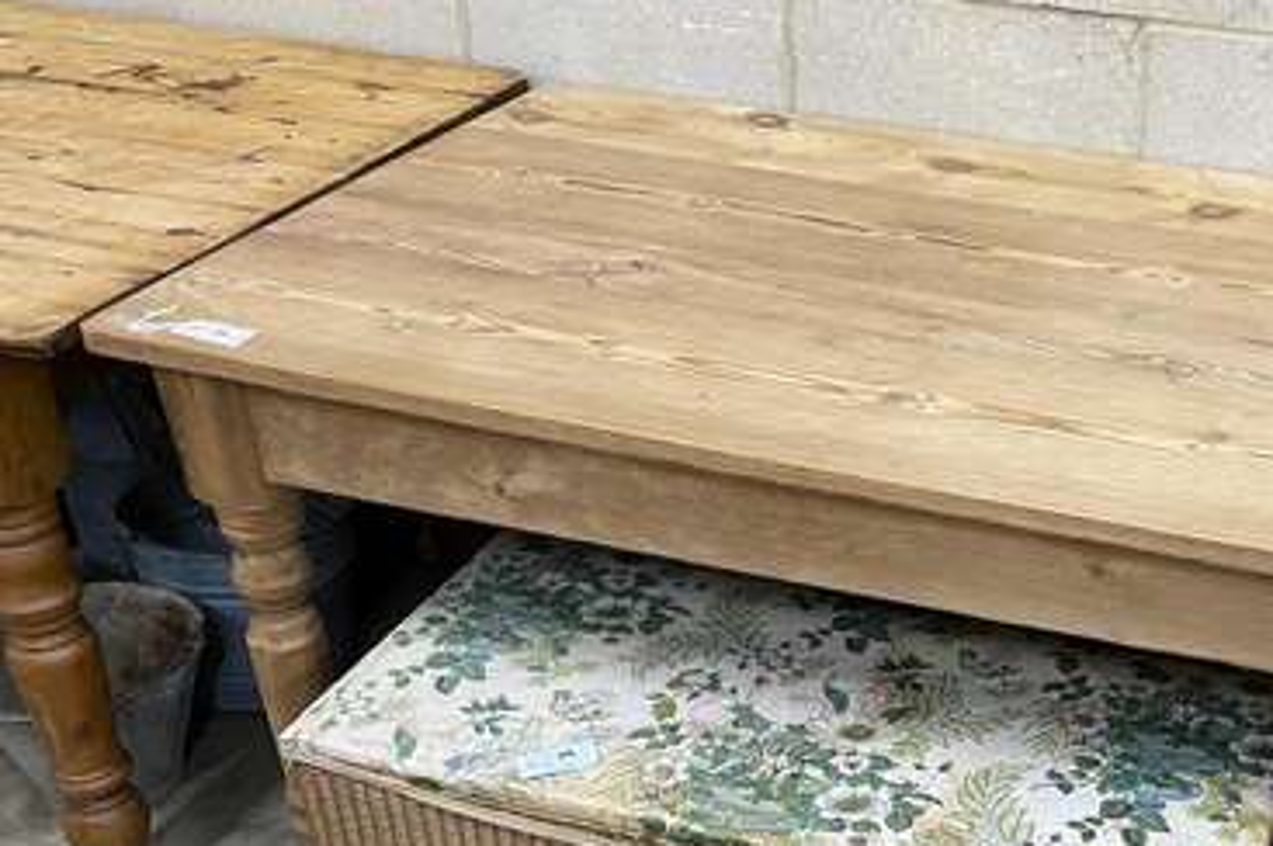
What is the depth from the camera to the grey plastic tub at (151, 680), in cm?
216.2
